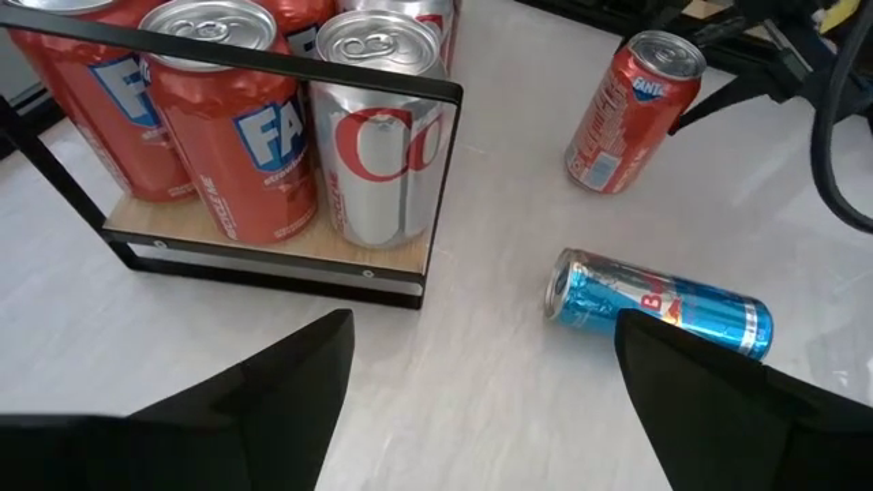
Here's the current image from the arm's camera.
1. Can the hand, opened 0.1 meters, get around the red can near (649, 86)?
yes
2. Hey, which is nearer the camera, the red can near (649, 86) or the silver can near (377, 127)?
silver can
